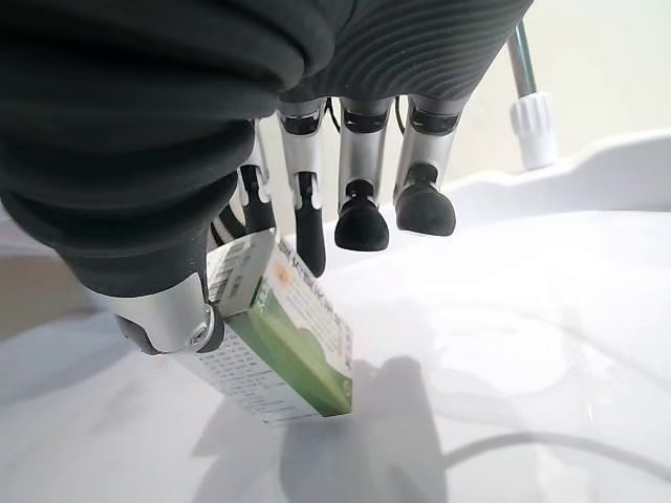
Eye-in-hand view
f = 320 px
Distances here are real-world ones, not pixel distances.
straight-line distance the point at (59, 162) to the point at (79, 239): 11 millimeters
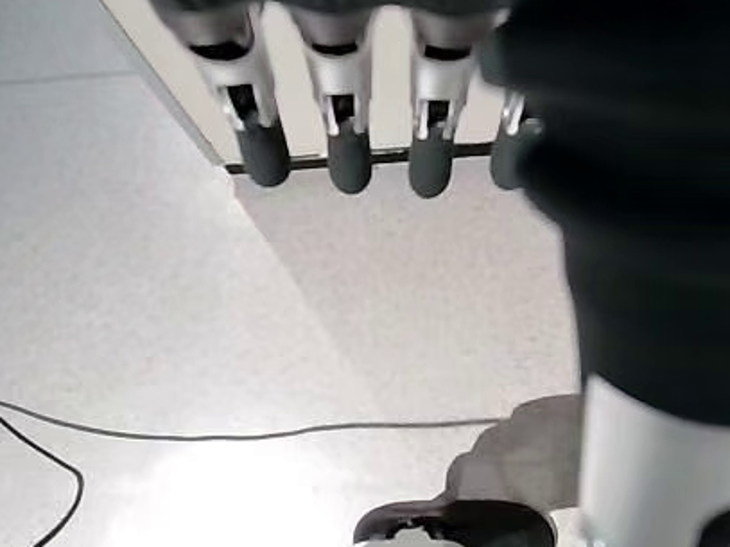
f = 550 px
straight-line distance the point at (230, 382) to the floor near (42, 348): 211 millimeters
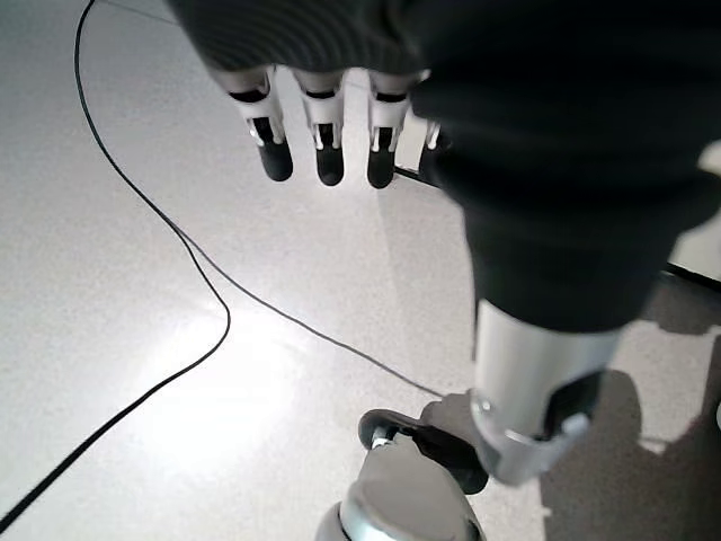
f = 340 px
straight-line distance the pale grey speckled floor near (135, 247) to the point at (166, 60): 388 millimeters
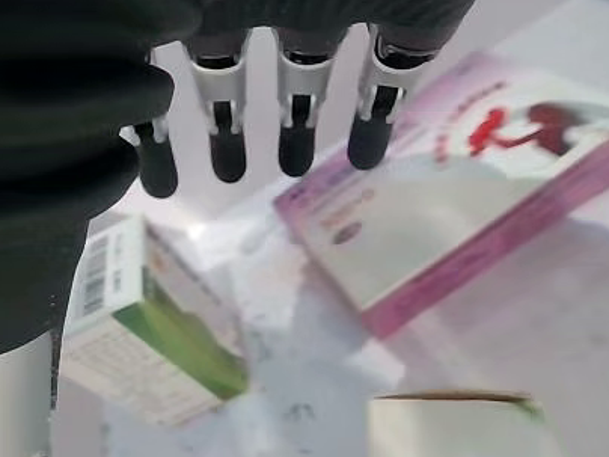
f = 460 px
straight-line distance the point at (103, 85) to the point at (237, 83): 67 millimeters
